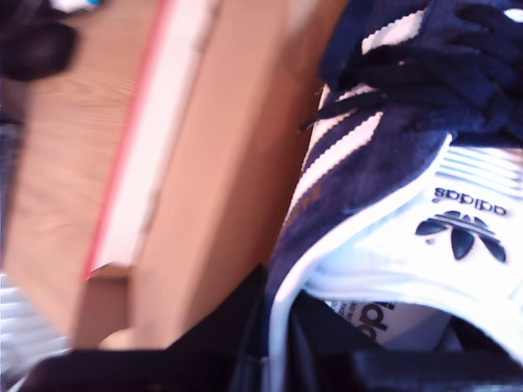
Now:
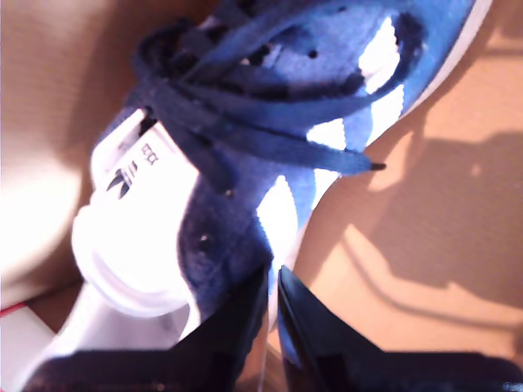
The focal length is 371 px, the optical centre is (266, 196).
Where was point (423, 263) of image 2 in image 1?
out of view
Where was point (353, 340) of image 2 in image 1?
on the gripper
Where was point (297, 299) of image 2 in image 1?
on the gripper
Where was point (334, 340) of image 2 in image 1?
on the gripper
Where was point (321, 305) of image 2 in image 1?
on the gripper
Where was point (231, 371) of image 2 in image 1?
on the gripper
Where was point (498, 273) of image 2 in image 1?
out of view
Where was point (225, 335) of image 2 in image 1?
on the gripper
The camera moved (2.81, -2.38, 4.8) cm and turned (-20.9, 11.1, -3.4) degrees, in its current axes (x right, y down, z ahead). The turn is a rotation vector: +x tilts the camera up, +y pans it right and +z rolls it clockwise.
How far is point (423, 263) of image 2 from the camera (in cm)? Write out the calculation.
In image 1: out of view, so can't triangulate
Depth by eye ~ 17.8 cm
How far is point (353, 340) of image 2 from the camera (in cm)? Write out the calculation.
In image 1: it moves with the camera, so can't triangulate
Depth by eye ~ 8.2 cm
